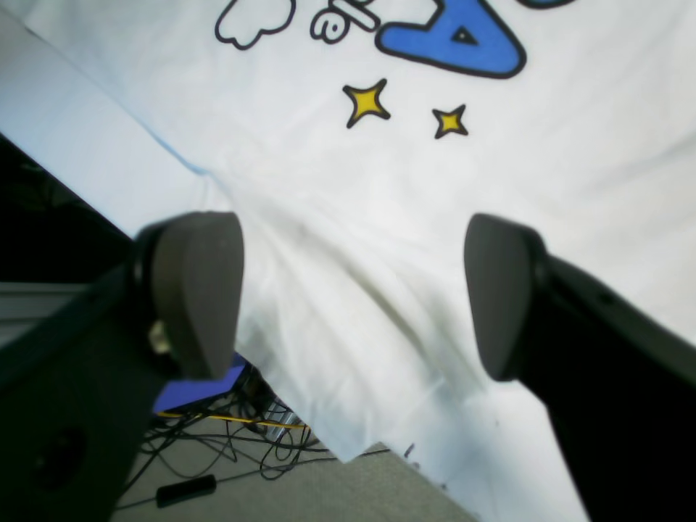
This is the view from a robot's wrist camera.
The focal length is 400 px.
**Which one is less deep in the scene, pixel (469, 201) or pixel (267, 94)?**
Pixel (469, 201) is in front.

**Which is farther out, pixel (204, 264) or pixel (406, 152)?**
Pixel (406, 152) is more distant.

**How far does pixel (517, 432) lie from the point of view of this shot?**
Looks like 19.4 cm.

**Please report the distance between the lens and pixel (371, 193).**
Looks like 22.3 cm.

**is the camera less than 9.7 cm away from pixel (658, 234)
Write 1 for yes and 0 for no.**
0

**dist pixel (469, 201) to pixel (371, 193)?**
My estimate is 5.3 cm.

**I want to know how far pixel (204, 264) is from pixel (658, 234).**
About 20.0 cm apart.

